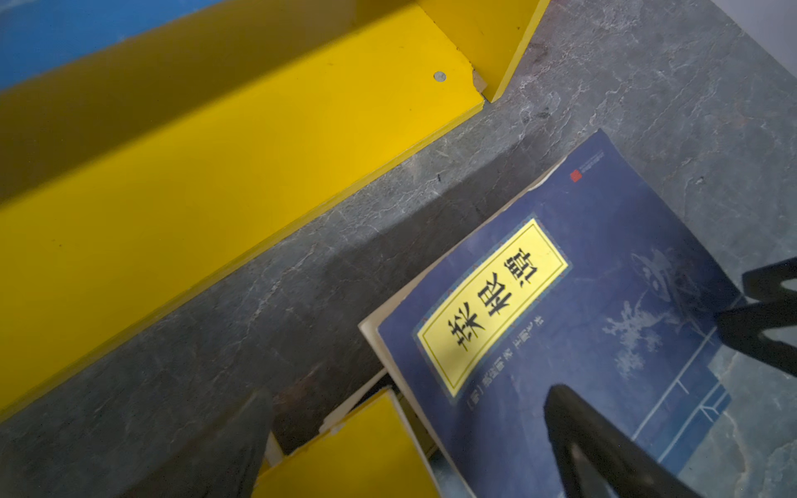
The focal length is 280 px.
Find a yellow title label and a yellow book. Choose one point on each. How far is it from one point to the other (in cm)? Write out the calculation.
Yellow title label: at (516, 274), depth ≈ 14.2 cm
Yellow book: at (363, 459), depth ≈ 11.0 cm
Gap across the image ≈ 9.8 cm
Depth gap = 14.2 - 11.0 = 3.2 cm
Total distance = √(gap across the image² + depth gap²) = √(9.8² + 3.2²) = 10.3 cm
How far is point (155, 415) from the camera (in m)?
0.157
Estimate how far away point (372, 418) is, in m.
0.114
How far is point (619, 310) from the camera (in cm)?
15.2
